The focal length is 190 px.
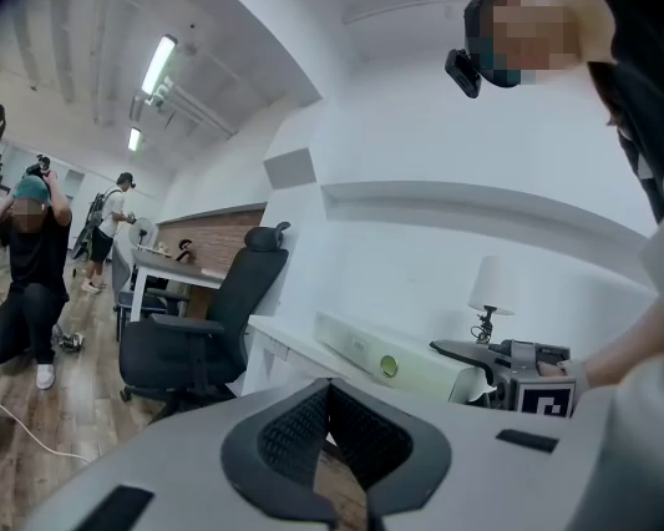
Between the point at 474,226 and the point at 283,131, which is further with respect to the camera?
the point at 283,131

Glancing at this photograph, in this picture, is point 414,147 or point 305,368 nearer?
point 305,368

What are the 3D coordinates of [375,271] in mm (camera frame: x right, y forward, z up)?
(227, 965, -28)

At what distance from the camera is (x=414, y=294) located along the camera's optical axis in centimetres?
84.1

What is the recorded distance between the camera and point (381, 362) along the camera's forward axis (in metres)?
0.236

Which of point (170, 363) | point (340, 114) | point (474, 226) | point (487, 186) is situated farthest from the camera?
point (340, 114)

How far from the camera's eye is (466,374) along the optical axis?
0.551 ft

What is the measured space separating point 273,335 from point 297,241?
68.8cm

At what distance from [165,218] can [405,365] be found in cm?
497.8

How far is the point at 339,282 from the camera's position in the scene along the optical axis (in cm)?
104.6

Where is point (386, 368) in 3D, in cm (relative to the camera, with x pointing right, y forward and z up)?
(7.6, 22.8, -13.8)

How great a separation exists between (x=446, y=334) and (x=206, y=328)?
0.945 m

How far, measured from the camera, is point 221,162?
2.239 m

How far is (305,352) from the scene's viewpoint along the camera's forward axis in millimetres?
339

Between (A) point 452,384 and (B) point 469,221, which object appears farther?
(B) point 469,221

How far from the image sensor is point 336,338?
0.324 meters

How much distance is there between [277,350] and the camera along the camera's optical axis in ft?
1.370

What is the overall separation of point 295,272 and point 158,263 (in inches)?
37.57

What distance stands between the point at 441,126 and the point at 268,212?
1163 millimetres

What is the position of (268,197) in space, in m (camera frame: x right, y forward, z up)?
(-0.493, 1.403, 0.540)

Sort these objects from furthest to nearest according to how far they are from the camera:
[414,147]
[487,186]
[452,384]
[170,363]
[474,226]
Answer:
[414,147] > [474,226] > [487,186] > [170,363] > [452,384]

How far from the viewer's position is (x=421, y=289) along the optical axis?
831 mm

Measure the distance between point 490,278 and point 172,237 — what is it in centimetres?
435.3
